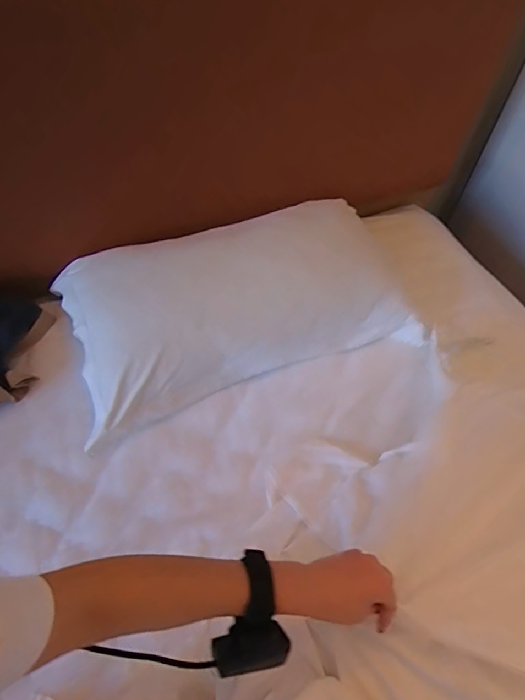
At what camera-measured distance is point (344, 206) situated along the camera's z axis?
3.697 ft

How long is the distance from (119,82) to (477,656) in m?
0.719

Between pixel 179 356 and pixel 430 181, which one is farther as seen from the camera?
pixel 430 181

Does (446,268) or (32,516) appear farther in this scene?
(446,268)

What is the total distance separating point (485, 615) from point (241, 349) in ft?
1.838

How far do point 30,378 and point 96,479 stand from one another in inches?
10.00

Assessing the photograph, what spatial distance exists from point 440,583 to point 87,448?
60.2cm

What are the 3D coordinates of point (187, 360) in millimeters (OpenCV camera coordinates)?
(-143, 19, 829)

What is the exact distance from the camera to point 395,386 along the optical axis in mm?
899

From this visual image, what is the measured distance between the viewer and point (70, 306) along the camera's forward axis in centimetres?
93.3

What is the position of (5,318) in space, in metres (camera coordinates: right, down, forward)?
(-0.520, -0.063, 0.878)

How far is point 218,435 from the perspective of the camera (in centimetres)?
84.3

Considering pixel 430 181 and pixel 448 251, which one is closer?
pixel 448 251

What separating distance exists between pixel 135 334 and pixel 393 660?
65.4 cm

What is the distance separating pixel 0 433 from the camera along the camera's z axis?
0.784m

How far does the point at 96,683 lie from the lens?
624mm

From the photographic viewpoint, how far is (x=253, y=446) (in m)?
0.834

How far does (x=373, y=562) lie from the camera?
17.92 inches

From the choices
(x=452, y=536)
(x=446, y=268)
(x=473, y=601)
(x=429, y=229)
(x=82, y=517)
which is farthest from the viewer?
(x=429, y=229)

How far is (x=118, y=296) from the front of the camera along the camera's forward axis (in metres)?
0.888

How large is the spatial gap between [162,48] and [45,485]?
2.285ft

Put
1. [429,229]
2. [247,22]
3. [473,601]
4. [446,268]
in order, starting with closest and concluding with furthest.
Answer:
[473,601], [247,22], [446,268], [429,229]

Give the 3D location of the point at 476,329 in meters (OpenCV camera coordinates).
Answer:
(0.480, -0.046, 0.970)
